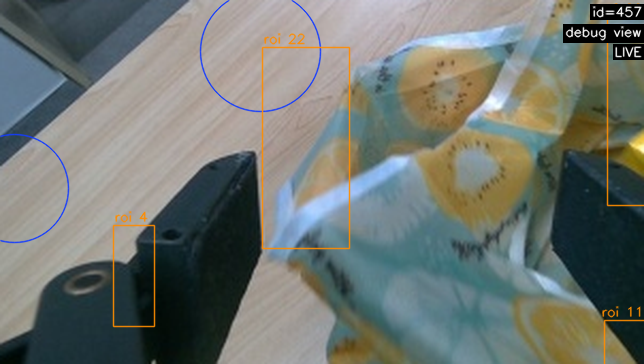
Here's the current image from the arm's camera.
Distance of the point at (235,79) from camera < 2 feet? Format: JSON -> {"answer": true}
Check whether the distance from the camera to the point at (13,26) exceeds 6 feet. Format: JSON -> {"answer": false}
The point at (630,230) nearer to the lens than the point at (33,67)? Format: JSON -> {"answer": true}
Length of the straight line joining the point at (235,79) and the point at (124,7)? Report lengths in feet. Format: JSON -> {"answer_ft": 4.5}
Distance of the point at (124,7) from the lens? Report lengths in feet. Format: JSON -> {"answer_ft": 4.9}
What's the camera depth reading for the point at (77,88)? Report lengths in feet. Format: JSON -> {"answer_ft": 4.3}
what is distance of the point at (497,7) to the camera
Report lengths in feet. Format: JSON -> {"answer_ft": 1.0}
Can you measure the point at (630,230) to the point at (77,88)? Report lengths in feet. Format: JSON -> {"answer_ft": 4.8}
